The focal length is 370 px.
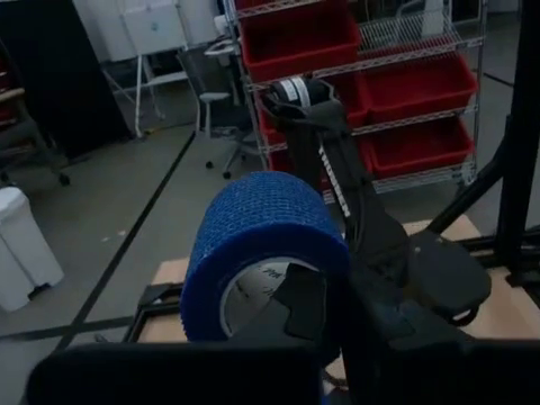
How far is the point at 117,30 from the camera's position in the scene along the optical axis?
4.712 meters

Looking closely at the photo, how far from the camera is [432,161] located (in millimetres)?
1943

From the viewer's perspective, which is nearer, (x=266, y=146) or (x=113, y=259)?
(x=266, y=146)

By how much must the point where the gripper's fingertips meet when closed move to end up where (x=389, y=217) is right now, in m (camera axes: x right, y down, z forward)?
(0.117, -0.003, 0.295)

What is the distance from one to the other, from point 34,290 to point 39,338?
482 millimetres

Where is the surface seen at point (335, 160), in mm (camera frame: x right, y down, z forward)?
(76, -48, 415)

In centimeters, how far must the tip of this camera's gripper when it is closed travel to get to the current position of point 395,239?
31.2

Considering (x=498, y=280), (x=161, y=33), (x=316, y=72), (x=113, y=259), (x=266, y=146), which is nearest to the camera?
(x=498, y=280)

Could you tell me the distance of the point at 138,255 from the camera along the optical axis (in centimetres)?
251.1

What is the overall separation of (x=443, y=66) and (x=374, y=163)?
25.10 inches

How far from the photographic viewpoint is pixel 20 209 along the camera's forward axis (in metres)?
2.185

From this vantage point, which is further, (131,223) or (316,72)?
(131,223)

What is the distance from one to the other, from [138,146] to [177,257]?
2733mm

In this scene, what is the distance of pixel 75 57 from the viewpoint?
14.579 feet

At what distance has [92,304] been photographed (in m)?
2.170

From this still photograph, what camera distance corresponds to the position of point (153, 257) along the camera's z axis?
2.459 m

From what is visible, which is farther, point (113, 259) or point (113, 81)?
point (113, 81)

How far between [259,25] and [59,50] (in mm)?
3557

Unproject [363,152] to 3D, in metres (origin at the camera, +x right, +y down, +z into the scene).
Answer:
(0.536, -0.284, 2.041)

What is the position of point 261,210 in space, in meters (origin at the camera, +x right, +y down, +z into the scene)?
(-0.002, 0.002, 0.099)

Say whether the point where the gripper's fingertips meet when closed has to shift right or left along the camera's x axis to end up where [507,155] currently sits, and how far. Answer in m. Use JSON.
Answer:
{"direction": "right", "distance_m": 0.357}

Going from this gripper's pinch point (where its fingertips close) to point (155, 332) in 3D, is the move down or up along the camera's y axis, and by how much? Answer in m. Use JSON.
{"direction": "down", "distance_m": 0.235}

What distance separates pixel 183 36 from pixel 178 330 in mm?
4692

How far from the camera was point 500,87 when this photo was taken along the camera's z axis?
3.812 meters

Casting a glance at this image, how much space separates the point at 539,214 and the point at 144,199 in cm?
294.2

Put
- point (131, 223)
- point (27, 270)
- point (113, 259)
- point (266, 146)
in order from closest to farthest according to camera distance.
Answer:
point (266, 146), point (27, 270), point (113, 259), point (131, 223)

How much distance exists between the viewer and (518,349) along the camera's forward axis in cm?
3.3
